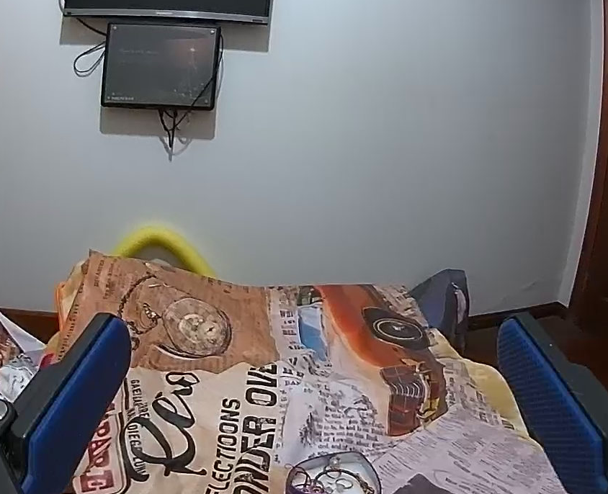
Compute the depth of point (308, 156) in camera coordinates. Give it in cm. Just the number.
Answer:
163
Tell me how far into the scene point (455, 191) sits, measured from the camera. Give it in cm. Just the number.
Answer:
183
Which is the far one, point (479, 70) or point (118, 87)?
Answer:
point (479, 70)
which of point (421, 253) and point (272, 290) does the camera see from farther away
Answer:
point (421, 253)
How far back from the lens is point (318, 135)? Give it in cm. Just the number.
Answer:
161
